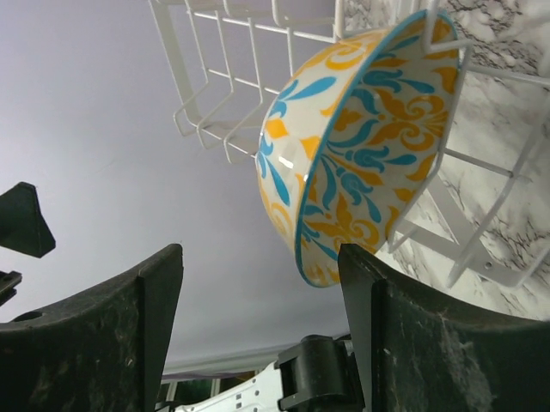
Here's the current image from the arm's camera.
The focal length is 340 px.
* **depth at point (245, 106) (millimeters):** 537
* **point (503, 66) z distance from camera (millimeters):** 178
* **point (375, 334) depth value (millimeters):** 99
